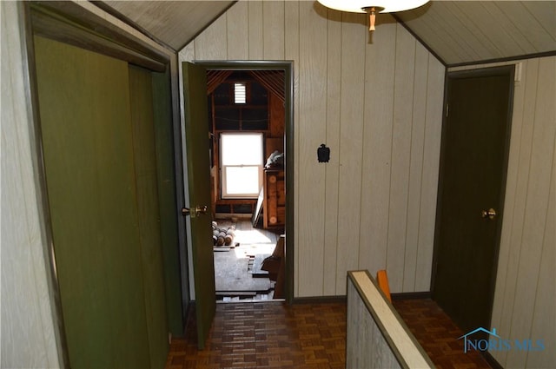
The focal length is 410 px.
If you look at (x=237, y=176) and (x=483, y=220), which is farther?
(x=237, y=176)

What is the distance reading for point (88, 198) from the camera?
1521mm

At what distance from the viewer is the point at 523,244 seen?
8.32 feet

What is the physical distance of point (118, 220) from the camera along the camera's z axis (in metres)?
1.82

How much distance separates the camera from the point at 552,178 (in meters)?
2.30

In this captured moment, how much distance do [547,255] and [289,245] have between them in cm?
190

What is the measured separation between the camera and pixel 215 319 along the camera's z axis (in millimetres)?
3463

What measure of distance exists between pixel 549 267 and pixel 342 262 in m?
1.66

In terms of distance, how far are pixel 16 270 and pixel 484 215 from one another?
2814 mm

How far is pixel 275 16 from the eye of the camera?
321cm

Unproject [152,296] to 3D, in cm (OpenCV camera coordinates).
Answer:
(-76, 68, 252)

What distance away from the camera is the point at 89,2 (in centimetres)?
147

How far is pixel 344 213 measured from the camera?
358 centimetres

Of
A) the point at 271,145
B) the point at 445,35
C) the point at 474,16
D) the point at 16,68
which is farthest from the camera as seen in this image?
the point at 271,145

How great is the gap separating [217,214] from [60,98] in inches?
280

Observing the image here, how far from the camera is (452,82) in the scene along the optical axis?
3.34 meters

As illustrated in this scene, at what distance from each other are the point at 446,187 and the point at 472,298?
0.91m

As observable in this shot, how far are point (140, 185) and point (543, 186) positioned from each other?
2295 millimetres

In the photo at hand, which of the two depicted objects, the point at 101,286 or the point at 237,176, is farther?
the point at 237,176

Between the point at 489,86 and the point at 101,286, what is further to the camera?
the point at 489,86

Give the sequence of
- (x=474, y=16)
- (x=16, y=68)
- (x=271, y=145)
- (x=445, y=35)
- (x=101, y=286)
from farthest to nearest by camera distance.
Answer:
(x=271, y=145)
(x=445, y=35)
(x=474, y=16)
(x=101, y=286)
(x=16, y=68)

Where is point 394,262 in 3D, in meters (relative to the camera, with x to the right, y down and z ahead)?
(1.05, 0.70, 3.72)

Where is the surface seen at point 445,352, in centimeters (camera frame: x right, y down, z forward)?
(121, 122, 299)
